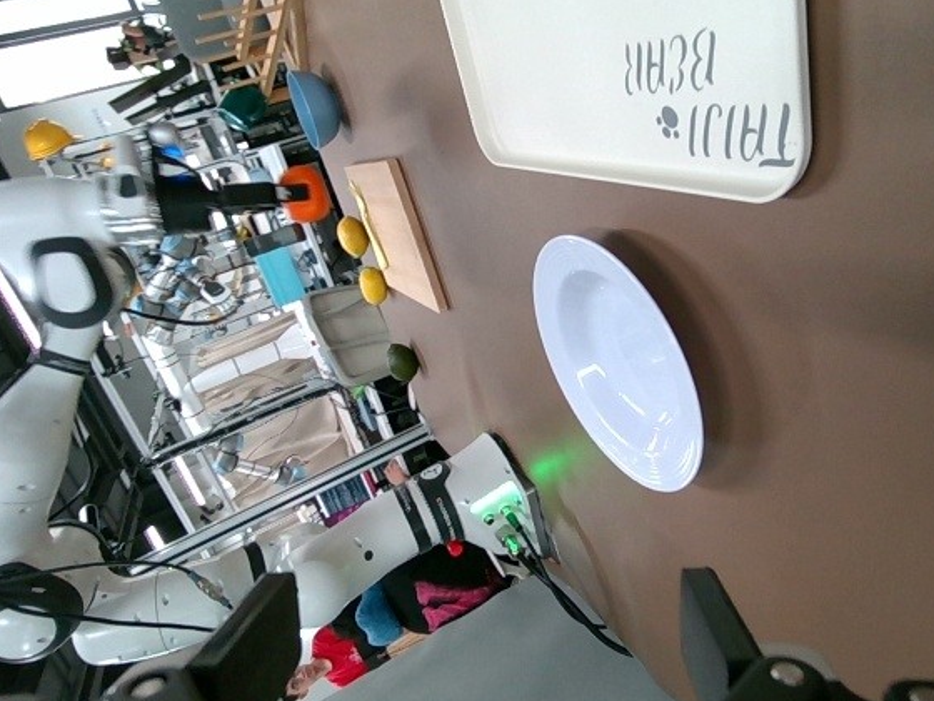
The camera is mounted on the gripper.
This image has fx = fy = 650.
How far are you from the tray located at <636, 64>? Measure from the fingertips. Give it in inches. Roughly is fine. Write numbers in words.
thirteen inches

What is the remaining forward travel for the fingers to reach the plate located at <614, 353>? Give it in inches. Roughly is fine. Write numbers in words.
fifteen inches

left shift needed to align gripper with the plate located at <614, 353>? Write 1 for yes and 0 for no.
0

